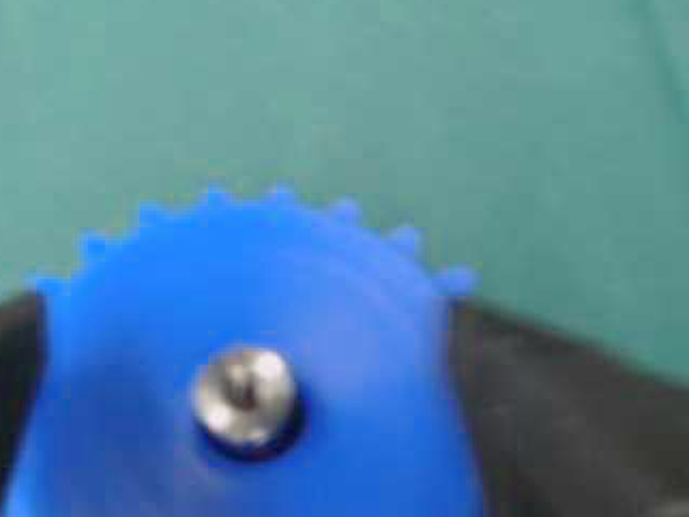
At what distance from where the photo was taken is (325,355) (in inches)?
6.80

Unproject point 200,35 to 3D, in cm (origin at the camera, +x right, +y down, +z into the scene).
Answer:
(-2.5, -3.9, 24.6)

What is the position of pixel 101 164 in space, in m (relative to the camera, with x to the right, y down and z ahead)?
(-0.041, -0.016, 0.234)

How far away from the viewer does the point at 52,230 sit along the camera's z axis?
8.95 inches

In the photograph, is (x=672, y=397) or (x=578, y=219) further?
(x=578, y=219)

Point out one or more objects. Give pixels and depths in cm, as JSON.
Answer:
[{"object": "medium gear", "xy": [247, 488], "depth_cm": 16.4}, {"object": "shaft", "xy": [243, 393], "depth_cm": 16.6}]

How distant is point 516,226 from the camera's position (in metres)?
0.232

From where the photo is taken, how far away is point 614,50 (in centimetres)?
24.8

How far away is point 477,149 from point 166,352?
85 mm

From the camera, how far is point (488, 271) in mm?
228

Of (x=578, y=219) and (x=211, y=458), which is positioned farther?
(x=578, y=219)

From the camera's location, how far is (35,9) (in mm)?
247

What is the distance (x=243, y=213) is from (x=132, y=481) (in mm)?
39

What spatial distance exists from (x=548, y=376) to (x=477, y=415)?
0.020 meters

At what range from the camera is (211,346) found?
172 millimetres

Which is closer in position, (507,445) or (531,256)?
(507,445)

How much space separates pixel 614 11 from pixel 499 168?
0.039 m

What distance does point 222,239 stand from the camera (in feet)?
0.589
